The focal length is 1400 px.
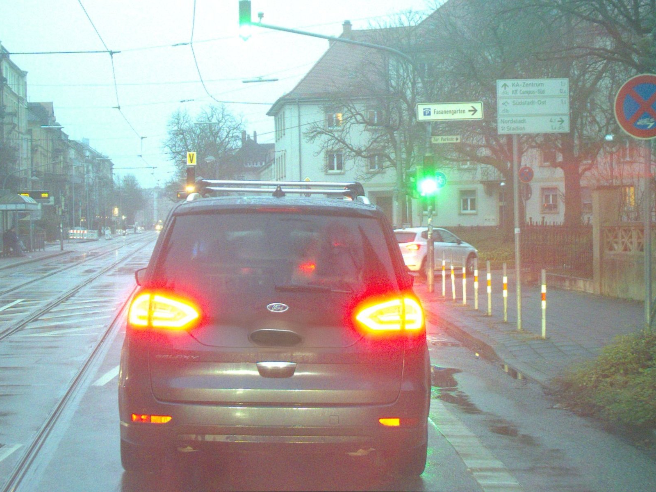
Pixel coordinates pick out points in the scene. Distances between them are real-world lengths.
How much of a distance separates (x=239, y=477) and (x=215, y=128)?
121 feet

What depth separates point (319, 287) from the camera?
7.55 m

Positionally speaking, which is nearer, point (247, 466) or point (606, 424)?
point (247, 466)

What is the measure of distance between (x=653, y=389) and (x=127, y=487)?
4.96 metres

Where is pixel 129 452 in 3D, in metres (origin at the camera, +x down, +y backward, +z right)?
(1.10, -7.56, -1.07)

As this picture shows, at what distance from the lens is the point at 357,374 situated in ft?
24.7

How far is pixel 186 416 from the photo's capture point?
756 centimetres

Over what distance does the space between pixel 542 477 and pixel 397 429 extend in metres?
1.87

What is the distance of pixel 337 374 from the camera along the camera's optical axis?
7.49 metres

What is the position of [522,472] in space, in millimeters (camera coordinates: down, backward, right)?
(1482, -9289, 1285)

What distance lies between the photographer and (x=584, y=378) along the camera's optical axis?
1319 centimetres

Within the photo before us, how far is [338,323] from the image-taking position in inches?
297

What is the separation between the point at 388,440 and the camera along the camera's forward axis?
7.52 metres

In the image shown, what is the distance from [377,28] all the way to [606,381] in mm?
19684

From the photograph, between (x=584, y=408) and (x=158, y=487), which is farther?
(x=584, y=408)

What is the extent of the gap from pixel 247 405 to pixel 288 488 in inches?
19.2

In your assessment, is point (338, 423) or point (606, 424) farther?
point (606, 424)

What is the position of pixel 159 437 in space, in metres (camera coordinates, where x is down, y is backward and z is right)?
(1.02, -7.53, -0.90)

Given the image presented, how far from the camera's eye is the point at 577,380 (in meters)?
13.3

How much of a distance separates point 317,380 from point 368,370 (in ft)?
0.92

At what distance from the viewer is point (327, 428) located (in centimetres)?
749
